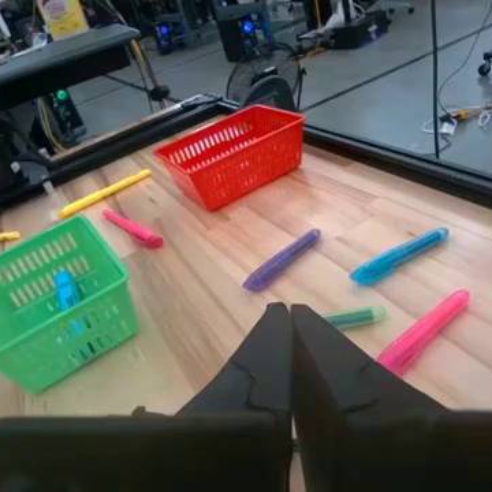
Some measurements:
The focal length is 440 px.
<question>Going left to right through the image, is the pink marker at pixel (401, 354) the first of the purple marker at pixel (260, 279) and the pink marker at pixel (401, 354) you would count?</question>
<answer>no</answer>
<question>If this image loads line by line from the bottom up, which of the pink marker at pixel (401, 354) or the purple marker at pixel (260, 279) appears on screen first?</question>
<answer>the pink marker</answer>
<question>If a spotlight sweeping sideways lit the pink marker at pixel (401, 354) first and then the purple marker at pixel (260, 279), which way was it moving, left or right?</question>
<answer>left</answer>
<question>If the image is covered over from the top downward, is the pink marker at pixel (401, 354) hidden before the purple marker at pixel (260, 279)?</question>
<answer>no</answer>
